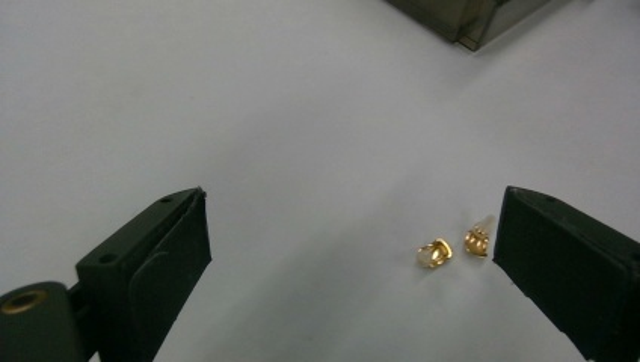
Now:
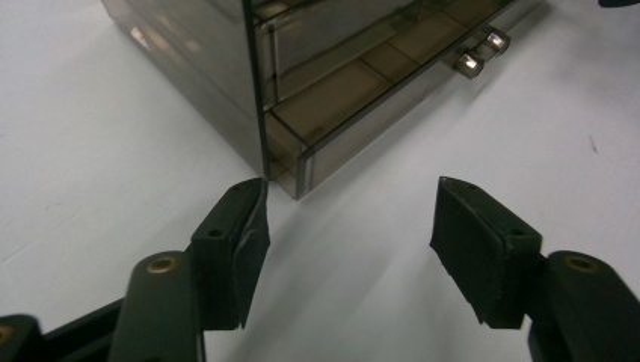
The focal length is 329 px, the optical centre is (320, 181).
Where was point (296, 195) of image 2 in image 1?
[471, 49]
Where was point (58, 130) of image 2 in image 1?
[309, 18]
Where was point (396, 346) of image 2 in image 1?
[548, 127]
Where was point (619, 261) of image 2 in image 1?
out of view
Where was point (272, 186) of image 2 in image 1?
[452, 47]
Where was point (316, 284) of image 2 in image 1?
[490, 96]
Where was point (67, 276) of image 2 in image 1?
[340, 86]
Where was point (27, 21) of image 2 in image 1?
out of view
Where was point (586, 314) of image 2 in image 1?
on the gripper
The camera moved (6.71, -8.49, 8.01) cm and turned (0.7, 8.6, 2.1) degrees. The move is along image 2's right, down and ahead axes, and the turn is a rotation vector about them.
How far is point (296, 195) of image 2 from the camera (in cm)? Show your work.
Match in image 1: (471, 49)
Lens distortion: small
Without the rotation = (471, 49) rotated by (-0.7, -8.6, -2.1) degrees = (410, 56)
Shift in y = 56 − 195 = -139 px
Pixels from centre = 56 − 181 = -125 px
Depth = (focal length × move down − pixels from centre × move ahead) / shift = (329 × (-8.49) − (-125) × 8.01) / (-139) = (-2793.21 − (-1001.25)) / (-139) = -1791.96 / (-139) = 12.9 cm
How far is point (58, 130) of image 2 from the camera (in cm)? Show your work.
Match in image 1: (309, 18)
Lens distortion: small
Without the rotation = (309, 18) rotated by (-0.7, -8.6, -2.1) degrees = (253, 22)
Shift in x = 253 − 58 = 195 px
Pixels from centre = 253 − 320 = -67 px
Depth = (focal length × move right − pixels from centre × move ahead) / shift = (329 × 6.71 − (-67) × 8.01) / 195 = (2207.59 − (-536.67)) / 195 = 2744.26 / 195 = 14.1 cm
